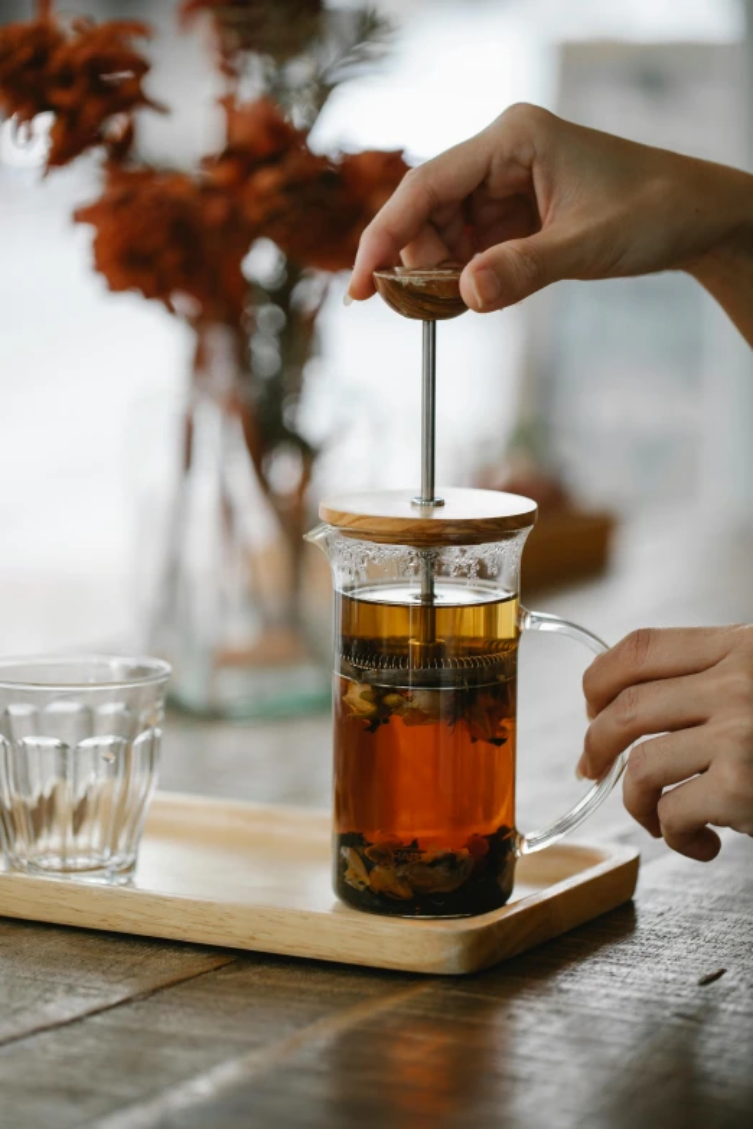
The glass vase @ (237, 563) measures 10.2 cm across.
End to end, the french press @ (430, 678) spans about 24.3 cm.
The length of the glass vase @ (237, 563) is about 25.6 cm.
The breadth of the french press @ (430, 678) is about 10.1 cm.
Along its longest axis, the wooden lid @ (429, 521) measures 8.1 cm.
